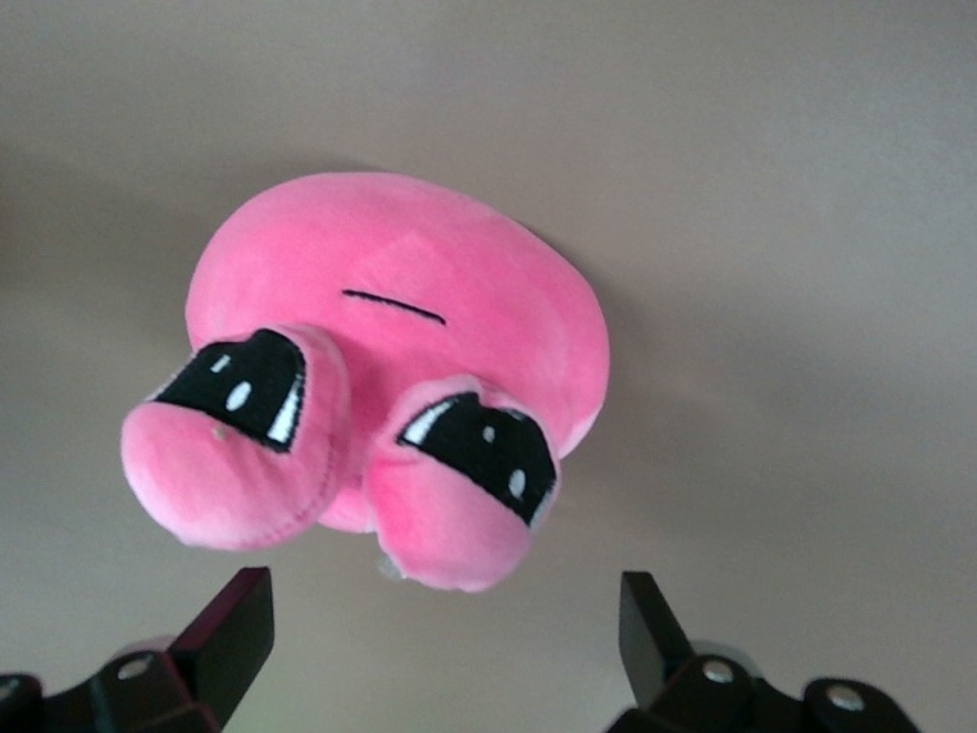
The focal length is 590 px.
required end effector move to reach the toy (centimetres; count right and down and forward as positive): -2, -6, 3
